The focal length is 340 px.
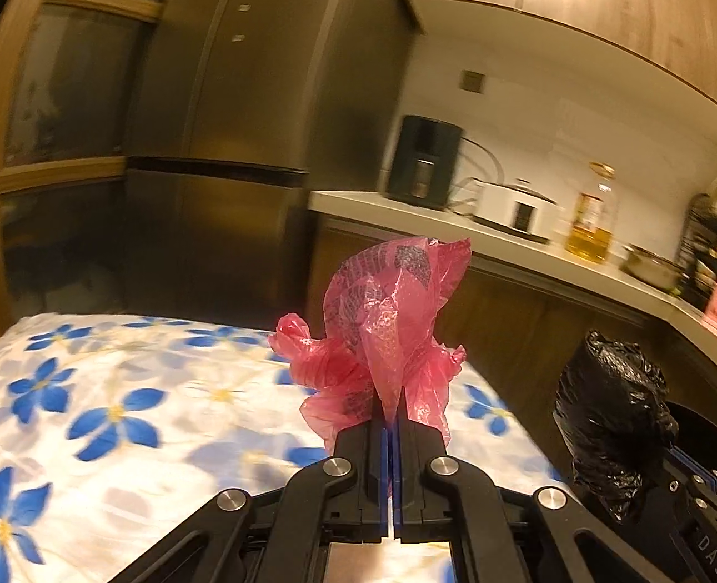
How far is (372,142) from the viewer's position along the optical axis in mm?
1143

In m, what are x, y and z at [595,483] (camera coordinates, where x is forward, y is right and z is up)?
(0.132, 0.128, -0.104)

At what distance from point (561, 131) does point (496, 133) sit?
264mm

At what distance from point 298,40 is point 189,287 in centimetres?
71.9

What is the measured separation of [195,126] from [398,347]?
36.93 inches

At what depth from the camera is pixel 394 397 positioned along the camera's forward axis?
10.3 cm

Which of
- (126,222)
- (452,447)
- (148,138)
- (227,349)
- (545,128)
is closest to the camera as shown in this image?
(452,447)

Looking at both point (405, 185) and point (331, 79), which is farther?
point (405, 185)

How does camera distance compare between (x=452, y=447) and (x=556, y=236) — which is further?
(x=556, y=236)

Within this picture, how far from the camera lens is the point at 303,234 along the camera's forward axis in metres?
0.87

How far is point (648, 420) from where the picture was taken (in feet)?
0.39

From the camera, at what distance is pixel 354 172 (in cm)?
106.7

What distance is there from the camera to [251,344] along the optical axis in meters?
0.42

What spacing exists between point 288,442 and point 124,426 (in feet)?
0.50

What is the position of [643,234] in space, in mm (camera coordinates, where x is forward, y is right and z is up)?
(1025, 1144, 261)

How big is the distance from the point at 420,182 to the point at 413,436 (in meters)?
1.02

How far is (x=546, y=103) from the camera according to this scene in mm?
1047

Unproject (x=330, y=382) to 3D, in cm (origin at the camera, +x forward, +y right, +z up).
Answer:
(14.3, -1.2, -3.9)

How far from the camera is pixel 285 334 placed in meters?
0.16

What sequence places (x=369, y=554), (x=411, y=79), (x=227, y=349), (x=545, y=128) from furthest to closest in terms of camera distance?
(x=411, y=79)
(x=545, y=128)
(x=227, y=349)
(x=369, y=554)

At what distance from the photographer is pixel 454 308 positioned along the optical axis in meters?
0.82

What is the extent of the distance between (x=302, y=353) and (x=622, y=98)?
1.55m

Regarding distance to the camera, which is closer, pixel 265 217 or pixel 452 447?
pixel 452 447
